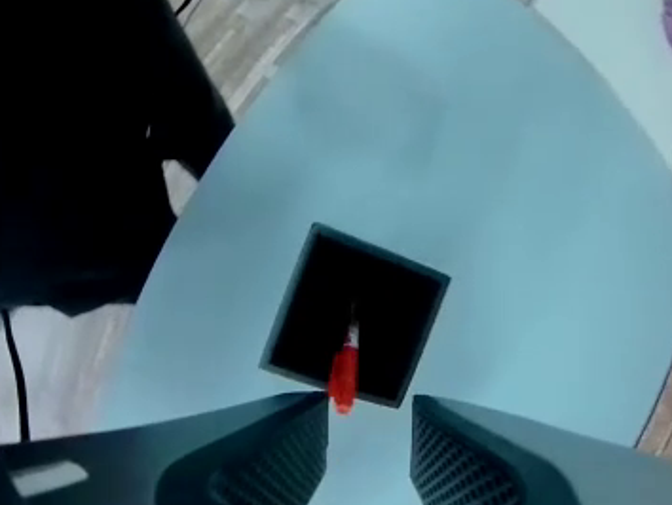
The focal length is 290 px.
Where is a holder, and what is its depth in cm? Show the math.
Position in the image: (361, 314)
Endpoints: (286, 294), (424, 348)
Size in pixels = √((424 - 286)² + (348 - 294)²) = 148 px
Actual size ≈ 8.3 cm
Depth = focal length · actual size / size in pixels = 290 · 8.3 / 148 = 16.3 cm
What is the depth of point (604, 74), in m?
0.331
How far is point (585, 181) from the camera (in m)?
0.323
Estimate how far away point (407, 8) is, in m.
0.274
